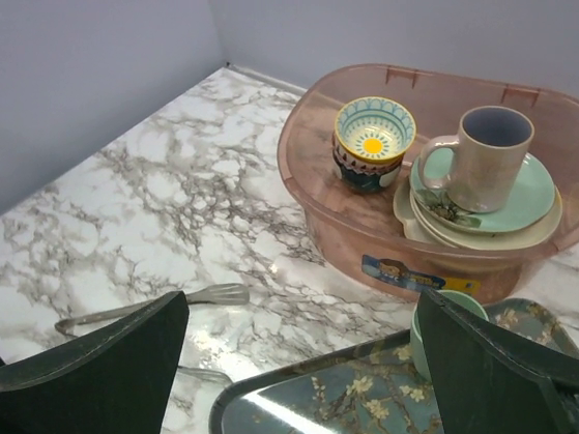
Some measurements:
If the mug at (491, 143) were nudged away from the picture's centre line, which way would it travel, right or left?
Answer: Right.
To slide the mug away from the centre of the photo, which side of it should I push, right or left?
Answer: Left.
